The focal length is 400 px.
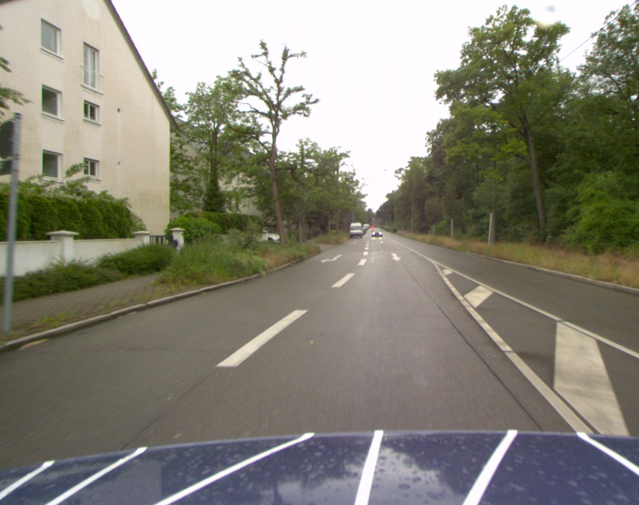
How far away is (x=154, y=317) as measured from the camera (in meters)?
8.37

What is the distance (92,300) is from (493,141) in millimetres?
27021

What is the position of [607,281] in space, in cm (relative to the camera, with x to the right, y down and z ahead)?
(787, 81, 974)

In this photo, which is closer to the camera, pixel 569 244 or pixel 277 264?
pixel 277 264

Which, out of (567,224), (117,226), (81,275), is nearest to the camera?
(81,275)

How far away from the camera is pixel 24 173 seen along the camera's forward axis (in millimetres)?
17178

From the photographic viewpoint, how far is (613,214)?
17.7 metres

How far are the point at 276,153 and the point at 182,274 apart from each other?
11993 millimetres

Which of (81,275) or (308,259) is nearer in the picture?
(81,275)

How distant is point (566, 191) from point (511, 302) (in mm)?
20802

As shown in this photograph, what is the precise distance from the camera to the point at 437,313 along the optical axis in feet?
24.0

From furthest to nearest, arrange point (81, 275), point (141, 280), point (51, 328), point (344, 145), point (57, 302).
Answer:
point (344, 145) > point (141, 280) > point (81, 275) > point (57, 302) > point (51, 328)

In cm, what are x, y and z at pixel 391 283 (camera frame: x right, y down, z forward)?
(218, 90, 1143)

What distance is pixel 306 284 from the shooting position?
39.2 ft

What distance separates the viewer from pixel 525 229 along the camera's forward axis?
30.8 metres

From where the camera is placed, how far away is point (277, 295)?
33.8 ft

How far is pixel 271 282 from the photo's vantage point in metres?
13.0

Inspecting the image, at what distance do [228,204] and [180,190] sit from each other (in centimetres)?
375

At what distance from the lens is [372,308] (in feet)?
26.2

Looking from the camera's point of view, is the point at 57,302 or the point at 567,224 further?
the point at 567,224

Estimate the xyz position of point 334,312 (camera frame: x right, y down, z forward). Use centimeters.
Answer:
(36, 116, 785)

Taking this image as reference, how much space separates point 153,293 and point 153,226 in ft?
49.3

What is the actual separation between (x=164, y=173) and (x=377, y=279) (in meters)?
17.8
